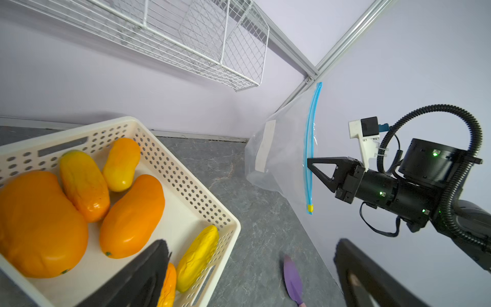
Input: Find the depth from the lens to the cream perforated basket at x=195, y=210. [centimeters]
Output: 42.4 cm
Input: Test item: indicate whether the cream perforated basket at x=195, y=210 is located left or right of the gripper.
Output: left
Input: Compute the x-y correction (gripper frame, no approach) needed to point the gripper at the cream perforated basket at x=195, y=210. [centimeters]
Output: 12.9 cm left, 22.5 cm down
